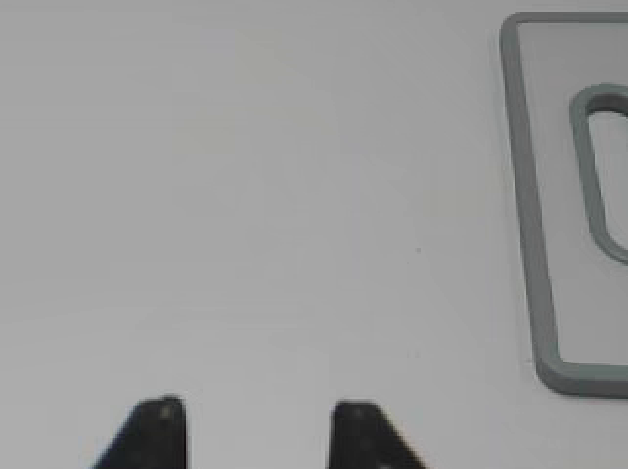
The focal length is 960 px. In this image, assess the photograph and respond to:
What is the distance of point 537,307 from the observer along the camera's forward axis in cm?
40.7

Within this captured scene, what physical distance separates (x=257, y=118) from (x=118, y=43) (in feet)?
0.34

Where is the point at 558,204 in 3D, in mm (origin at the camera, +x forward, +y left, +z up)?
(443, -110, 14)

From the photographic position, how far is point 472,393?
38.8 centimetres

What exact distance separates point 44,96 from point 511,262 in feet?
0.85

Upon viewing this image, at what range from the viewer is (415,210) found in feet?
1.47

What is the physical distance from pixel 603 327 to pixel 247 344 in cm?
14.5

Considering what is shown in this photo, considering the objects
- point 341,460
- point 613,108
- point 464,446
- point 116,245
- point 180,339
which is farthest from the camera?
point 613,108

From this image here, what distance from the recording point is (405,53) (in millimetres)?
520

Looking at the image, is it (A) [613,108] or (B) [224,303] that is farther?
(A) [613,108]

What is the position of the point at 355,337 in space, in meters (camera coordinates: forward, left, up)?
(0.405, -0.017, -0.043)

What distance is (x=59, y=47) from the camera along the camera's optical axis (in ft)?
1.74

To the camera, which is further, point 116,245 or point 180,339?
point 116,245

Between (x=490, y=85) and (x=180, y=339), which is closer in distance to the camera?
(x=180, y=339)

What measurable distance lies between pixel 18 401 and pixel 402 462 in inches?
12.53

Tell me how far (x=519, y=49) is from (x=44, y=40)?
0.26 meters

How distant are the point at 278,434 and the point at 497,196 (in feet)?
0.52

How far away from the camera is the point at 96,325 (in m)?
0.41

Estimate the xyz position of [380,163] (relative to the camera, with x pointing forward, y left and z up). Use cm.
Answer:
(46.9, -3.2, 3.5)

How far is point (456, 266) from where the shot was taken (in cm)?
42.8

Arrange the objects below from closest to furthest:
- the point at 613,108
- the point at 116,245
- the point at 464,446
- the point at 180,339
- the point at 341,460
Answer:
the point at 341,460
the point at 464,446
the point at 180,339
the point at 116,245
the point at 613,108

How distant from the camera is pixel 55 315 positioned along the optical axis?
0.41 meters

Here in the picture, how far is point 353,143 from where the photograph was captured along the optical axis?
0.48m
